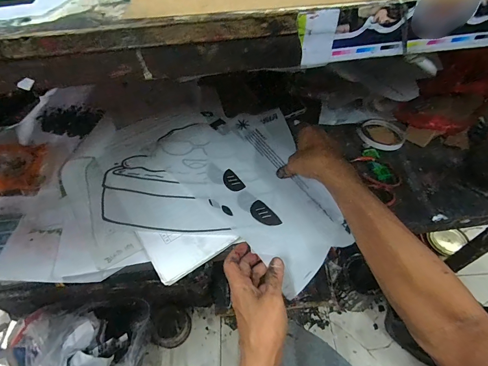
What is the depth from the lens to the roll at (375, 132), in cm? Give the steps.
Opposite edges: (357, 128), (403, 144)
Actual span across the line of sight ≈ 9.5 cm
Apparent span = sqrt((403 - 357)^2 + (144 - 128)^2) = 49 px
Focal length ≈ 300 px
Depth = focal length * actual span / apparent span = 300 * 9.5 / 49 = 58.2 cm
